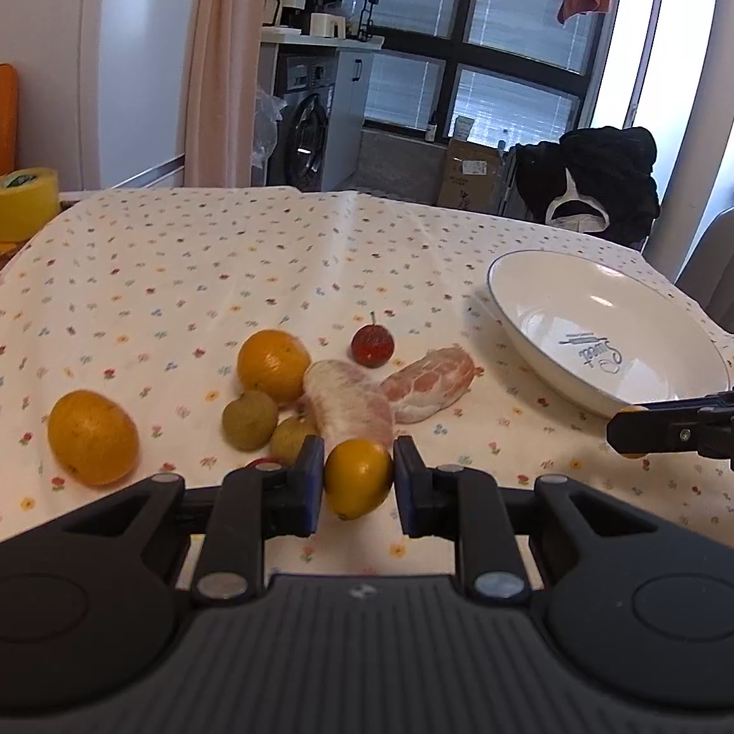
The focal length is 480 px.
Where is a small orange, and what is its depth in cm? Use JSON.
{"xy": [360, 468], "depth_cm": 12.9}
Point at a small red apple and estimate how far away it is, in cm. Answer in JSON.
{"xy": [371, 347], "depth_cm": 28.1}
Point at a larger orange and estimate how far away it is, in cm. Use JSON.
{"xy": [272, 365], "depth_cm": 23.3}
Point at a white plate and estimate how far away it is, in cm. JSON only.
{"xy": [604, 339], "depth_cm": 35.3}
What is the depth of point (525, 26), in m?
2.182
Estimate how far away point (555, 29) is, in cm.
213.4
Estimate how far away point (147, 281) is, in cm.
32.4
